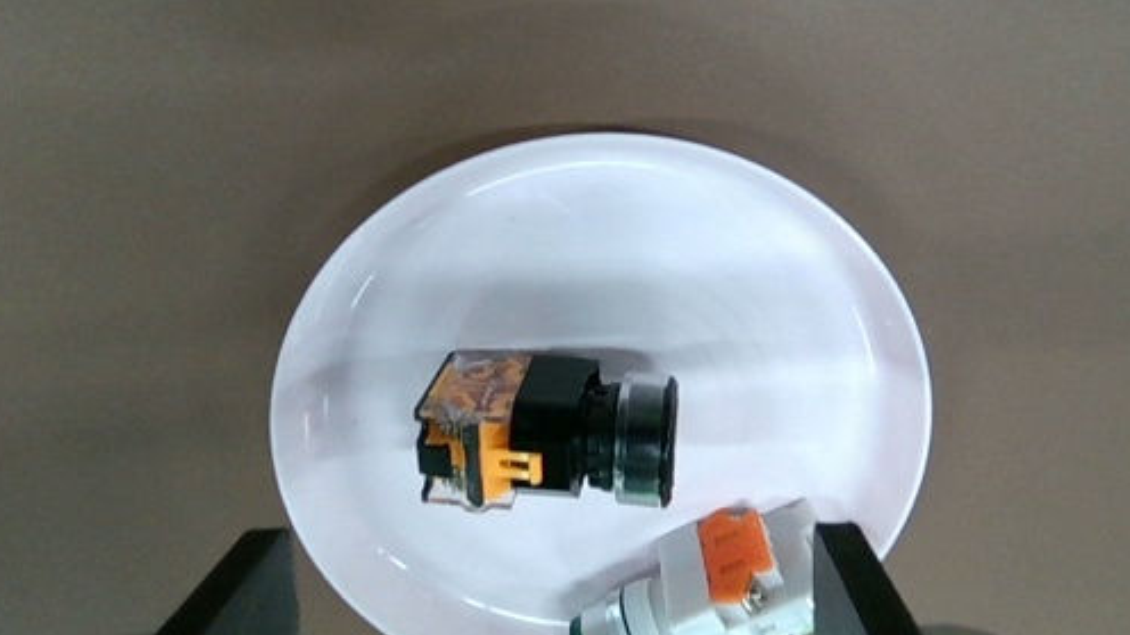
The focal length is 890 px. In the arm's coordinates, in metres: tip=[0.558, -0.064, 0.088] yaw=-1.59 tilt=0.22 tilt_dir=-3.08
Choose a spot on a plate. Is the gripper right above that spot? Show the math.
Plate: pixel (607, 240)
Spot straight below the gripper: (563, 323)
Offset right in the image ≈ 0.013 m
Offset up in the image ≈ 0.025 m
Image right, in the arm's axes = (cos(yaw), sin(yaw)) = (cos(-1.59), sin(-1.59)) = (-0.019, -1.000)
Image up, in the arm's axes = (-sin(yaw), cos(yaw)) = (1.000, -0.019)
Move = offset right × image right + offset up × image up = 0.013 × (-0.019, -1.000) + 0.025 × (1.000, -0.019) = (0.025, -0.013) m
Target = tip + move = (0.558, -0.064) + (0.025, -0.013) = (0.583, -0.077) m
Length of the move = √(0.025² + (-0.013)²) = 0.028 m
Lined up (within 0.02 m)? 0.028 ≥ 0.02, so no
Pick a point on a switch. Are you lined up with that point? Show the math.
Switch: pixel (538, 433)
Spot straight below the gripper: (563, 323)
Offset right in the image ≈ -0.006 m
Offset up in the image ≈ -0.013 m
Image right, in the arm's axes = (cos(yaw), sin(yaw)) = (cos(-1.59), sin(-1.59)) = (-0.019, -1.000)
Image up, in the arm's axes = (-sin(yaw), cos(yaw)) = (1.000, -0.019)
Move = offset right × image right + offset up × image up = -0.006 × (-0.019, -1.000) + (-0.013) × (1.000, -0.019) = (-0.013, 0.006) m
Target = tip + move = (0.558, -0.064) + (-0.013, 0.006) = (0.545, -0.058) m
Length of the move = √((-0.013)² + 0.006²) = 0.014 m
Lined up (within 0.02 m)? 0.014 < 0.02, so yes
